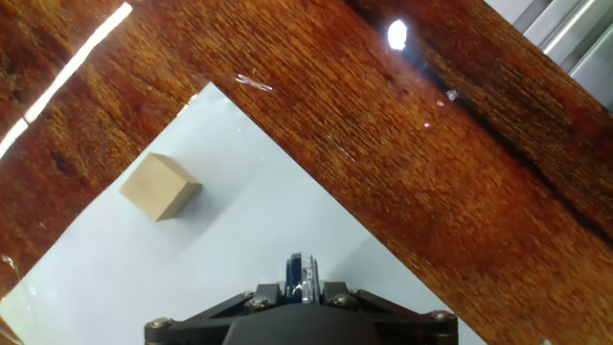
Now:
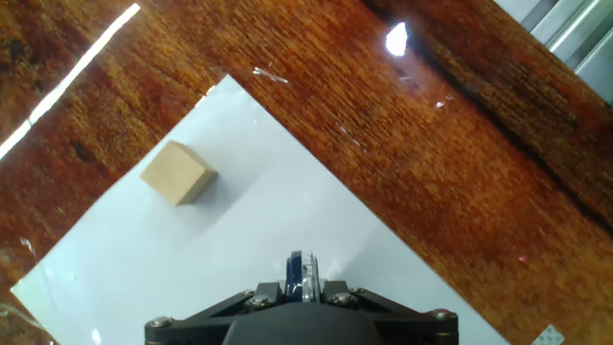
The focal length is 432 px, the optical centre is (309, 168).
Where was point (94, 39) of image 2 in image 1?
[73, 48]
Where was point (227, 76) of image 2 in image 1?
[210, 83]
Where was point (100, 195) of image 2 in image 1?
[81, 209]
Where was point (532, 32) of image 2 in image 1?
[524, 33]
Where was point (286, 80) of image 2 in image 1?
[271, 87]
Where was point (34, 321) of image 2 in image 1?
[17, 340]
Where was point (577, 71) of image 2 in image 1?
[572, 74]
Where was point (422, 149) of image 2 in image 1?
[412, 158]
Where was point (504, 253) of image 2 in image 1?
[498, 265]
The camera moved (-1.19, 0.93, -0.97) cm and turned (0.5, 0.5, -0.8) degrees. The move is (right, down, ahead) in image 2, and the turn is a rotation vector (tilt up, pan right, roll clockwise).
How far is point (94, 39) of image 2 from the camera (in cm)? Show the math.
Match in image 1: (73, 48)
Lens distortion: small
Without the rotation = (73, 48) rotated by (-0.5, -0.5, 0.8) degrees = (70, 48)
Shift in x = 70 − 94 = -24 px
Pixels from centre = 70 − 309 = -239 px
Depth = (focal length × move right − pixels from centre × move ahead) / shift = (432 × (-1.19) − (-239) × (-0.97)) / (-24) = (-514.08 − 231.83) / (-24) = -745.91 / (-24) = 31.1 cm
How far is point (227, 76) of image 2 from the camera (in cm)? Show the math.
Match in image 1: (210, 83)
Lens distortion: small
Without the rotation = (210, 83) rotated by (-0.5, -0.5, 0.8) degrees = (207, 85)
Shift in x = 207 − 227 = -20 px
Pixels from centre = 207 − 309 = -102 px
Depth = (focal length × move right − pixels from centre × move ahead) / shift = (432 × (-1.19) − (-102) × (-0.97)) / (-20) = (-514.08 − 98.94) / (-20) = -613.02 / (-20) = 30.7 cm
